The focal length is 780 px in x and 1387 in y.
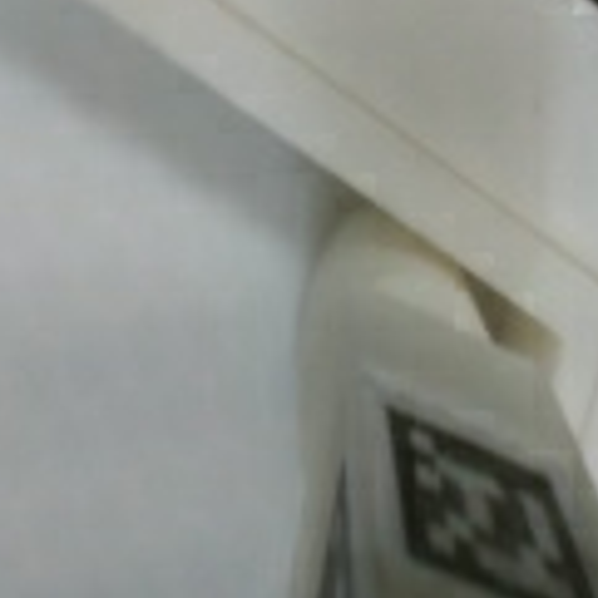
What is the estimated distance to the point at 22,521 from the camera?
150mm

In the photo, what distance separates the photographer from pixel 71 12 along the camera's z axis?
135 mm

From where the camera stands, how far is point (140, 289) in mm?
143

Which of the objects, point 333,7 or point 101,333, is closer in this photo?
point 333,7

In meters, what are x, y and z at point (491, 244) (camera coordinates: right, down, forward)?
(0.029, -0.005, 0.117)

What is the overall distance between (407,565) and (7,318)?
101 millimetres

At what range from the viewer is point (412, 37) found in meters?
0.11

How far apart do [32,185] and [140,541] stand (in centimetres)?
4.2

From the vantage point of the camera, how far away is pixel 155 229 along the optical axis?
0.465ft

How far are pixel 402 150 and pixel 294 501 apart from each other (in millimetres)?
52

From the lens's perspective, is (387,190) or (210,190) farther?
(210,190)

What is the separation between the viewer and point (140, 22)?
0.11 meters

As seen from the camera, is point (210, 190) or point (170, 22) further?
point (210, 190)

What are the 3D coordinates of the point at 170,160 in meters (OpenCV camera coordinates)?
(-0.022, -0.014, 0.140)

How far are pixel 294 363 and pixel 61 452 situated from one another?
0.04 meters

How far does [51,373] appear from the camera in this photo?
14.6 centimetres

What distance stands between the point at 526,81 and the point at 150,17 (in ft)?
0.18

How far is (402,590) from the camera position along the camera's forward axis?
0.199ft

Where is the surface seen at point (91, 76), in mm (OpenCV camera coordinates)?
(-35, -21, 137)

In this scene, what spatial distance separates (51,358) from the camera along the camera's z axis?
0.14m

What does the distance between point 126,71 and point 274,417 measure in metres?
0.04
